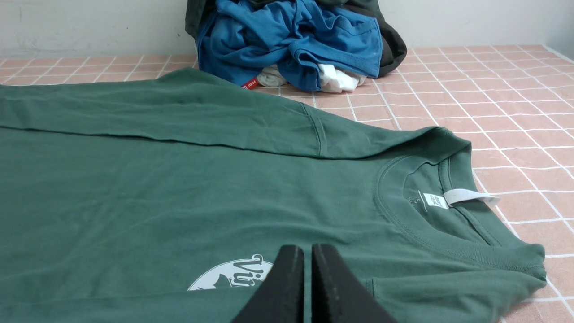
Distance from camera to the spot at <202, 69> minus distance to the logo at <233, 274>: what is it? Round it. Answer: 0.31 meters.
Estimate the camera's range to the spot at <258, 211>. Round it. Answer: 0.35 meters.
What's the extra depth of the spot at <259, 21> beyond the spot at <158, 284>? Round it. Answer: 0.26 meters.
From where this photo was taken, how far away is the spot at <3, 66>? Round it. Answer: 0.73 meters.
What is the distance between the spot at <258, 211> and the logo at <233, 274>, measured point to point? Round it. Answer: 0.07 meters.
